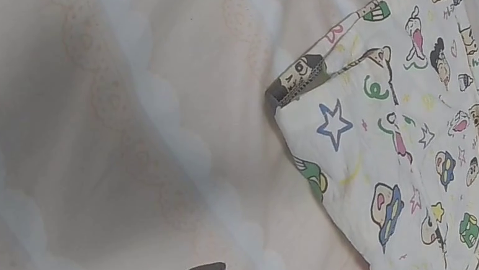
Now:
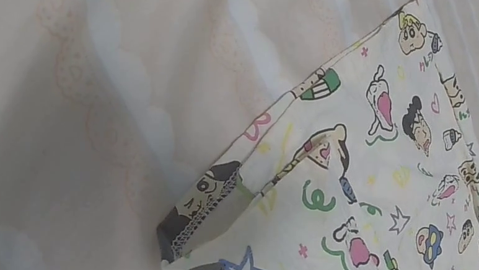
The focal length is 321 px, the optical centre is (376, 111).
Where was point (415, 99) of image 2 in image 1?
[439, 40]
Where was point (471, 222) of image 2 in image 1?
[477, 160]
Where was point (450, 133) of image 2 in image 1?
[464, 77]
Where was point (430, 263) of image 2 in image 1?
[445, 185]
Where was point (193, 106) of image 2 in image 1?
[293, 8]
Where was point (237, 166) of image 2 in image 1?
[321, 59]
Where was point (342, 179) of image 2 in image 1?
[390, 84]
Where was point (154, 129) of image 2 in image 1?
[268, 19]
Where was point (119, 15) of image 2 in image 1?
out of view
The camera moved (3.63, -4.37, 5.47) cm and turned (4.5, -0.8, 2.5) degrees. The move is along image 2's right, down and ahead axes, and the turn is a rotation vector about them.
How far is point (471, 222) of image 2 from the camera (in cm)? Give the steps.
In image 1: (477, 160)
Lens distortion: too large to triangulate
Depth ≈ 40.7 cm
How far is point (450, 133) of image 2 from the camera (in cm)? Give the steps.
In image 1: (464, 77)
Lens distortion: small
Corrected for the turn = (464, 77) rotated by (-4.5, 0.8, -2.5) degrees = (467, 98)
Parallax in y = 98 − 133 = -35 px
Pixels from centre = 98 − 111 = -13 px
Depth = (focal length × move down − pixels from centre × move ahead) / parallax = (321 × (-4.37) − (-13) × 5.47) / (-35) = (-1402.77 − (-71.11)) / (-35) = -1331.66 / (-35) = 38.0 cm
